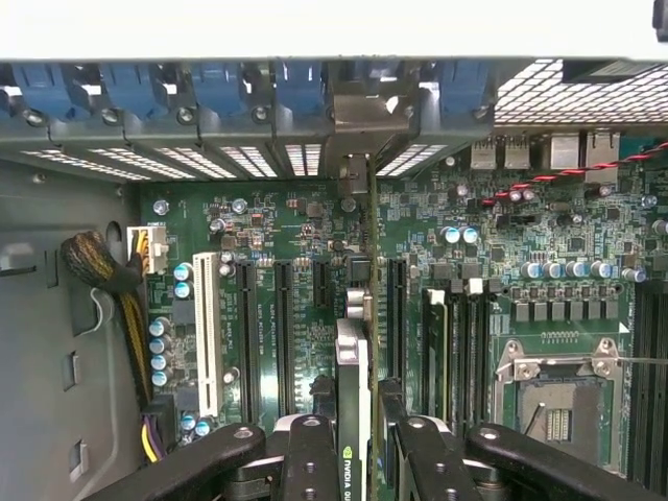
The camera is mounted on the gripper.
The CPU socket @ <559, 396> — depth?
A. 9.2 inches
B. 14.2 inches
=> A.
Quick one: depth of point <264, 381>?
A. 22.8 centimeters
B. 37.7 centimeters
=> A.
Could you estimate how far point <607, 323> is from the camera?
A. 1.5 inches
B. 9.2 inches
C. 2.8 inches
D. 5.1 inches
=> B.
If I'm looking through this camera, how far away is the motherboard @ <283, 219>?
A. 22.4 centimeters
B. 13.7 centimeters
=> A.
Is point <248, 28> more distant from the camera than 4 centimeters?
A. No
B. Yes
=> B.
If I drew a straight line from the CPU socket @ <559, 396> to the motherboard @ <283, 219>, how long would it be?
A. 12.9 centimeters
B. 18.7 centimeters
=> B.
